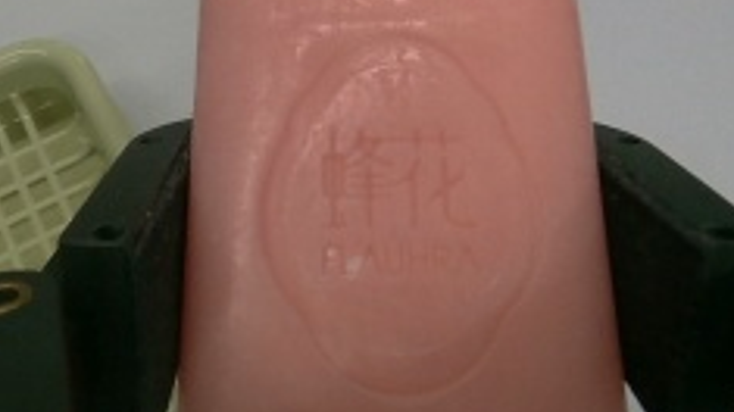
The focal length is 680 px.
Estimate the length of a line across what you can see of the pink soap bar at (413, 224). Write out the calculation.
Actual span ~ 5.0 cm
Edge pixels: (192, 224), (601, 224)
Apparent span = 601 - 192 = 409 px
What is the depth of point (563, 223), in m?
0.08
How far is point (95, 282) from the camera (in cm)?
6.9
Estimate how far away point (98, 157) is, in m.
0.20
